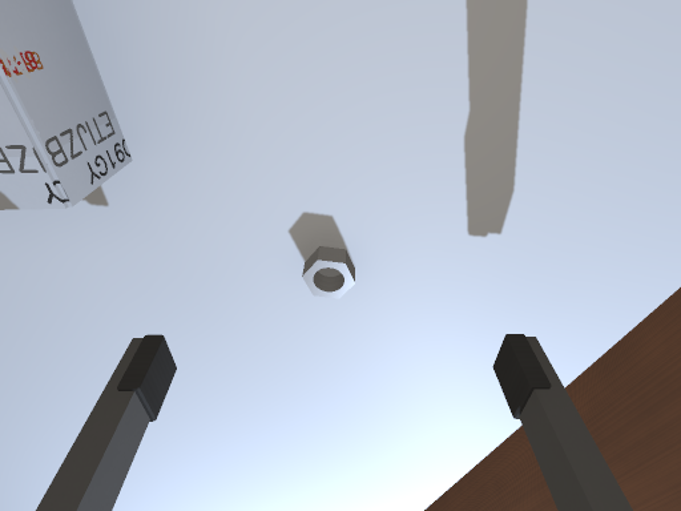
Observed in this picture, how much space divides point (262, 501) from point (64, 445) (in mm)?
129

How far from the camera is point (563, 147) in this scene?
0.107 meters

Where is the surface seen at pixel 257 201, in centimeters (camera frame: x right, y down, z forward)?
(-2.7, -1.8, 12.1)

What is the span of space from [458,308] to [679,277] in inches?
3.03

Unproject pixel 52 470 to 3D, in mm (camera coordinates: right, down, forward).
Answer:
(-185, 138, 240)

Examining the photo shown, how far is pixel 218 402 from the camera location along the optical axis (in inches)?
7.42

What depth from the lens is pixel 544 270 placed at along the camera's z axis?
0.437 ft

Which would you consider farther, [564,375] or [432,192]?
[564,375]

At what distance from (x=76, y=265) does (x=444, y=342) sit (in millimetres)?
148

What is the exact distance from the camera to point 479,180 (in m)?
0.114

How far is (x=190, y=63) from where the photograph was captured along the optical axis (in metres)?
0.098

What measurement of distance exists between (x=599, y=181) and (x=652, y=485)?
0.362 meters

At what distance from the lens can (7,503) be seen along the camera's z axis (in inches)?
10.79

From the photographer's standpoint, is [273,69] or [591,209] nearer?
[273,69]

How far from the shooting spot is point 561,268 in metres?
0.132

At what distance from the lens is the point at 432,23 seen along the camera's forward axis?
91 millimetres

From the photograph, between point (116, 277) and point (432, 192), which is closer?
point (432, 192)
